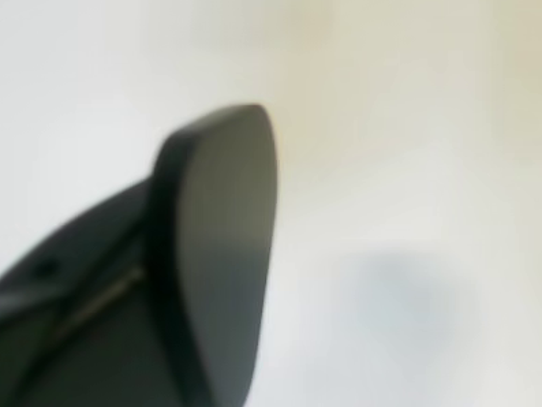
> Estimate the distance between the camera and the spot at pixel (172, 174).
It's 0.087 m away.
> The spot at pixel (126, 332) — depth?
Its depth is about 0.085 m.
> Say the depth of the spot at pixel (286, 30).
That's 0.166 m.
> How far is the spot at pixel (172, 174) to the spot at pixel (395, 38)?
That's roughly 0.087 m.
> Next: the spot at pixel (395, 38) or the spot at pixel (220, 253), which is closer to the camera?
The spot at pixel (220, 253) is closer.
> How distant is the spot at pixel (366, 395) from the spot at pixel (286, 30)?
My estimate is 0.079 m.
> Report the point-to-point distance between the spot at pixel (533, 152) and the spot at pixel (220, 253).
Looks like 0.079 m.
